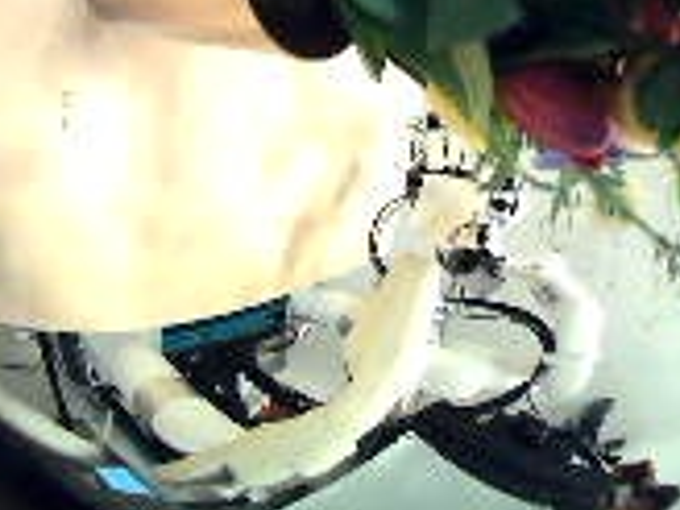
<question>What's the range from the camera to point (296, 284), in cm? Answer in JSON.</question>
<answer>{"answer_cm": 74.1}</answer>
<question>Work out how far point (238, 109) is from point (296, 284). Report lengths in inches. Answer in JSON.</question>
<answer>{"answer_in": 16.2}</answer>
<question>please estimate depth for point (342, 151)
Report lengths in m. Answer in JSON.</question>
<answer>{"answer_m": 0.680}</answer>
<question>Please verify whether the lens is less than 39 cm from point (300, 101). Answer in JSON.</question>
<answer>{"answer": false}</answer>
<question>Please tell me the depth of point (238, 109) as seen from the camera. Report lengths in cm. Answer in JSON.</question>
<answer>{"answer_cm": 42.0}</answer>
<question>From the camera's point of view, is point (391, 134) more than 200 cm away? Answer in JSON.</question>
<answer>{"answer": false}</answer>
